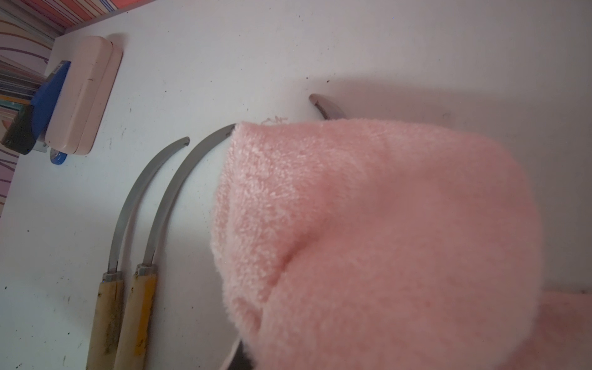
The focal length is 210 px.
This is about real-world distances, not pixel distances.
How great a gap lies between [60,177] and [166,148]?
24.7 centimetres

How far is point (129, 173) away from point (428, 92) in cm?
32.7

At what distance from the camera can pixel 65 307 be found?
0.859ft

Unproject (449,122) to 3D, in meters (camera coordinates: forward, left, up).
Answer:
(0.145, -0.101, 0.039)

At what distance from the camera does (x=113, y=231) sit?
25.1cm

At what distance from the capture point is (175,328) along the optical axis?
196 millimetres

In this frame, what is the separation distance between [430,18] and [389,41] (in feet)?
0.10

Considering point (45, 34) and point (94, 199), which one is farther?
point (45, 34)

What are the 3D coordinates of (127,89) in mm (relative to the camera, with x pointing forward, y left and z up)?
(289, 243, 129)

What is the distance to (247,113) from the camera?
20.5 centimetres

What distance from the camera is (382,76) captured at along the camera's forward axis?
0.17m

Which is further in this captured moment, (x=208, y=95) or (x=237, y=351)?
(x=208, y=95)

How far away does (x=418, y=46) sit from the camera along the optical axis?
6.27 inches

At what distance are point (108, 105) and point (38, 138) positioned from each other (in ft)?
0.37

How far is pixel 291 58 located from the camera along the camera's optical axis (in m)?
0.20

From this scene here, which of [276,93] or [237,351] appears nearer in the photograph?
[237,351]

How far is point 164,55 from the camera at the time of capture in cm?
27.0
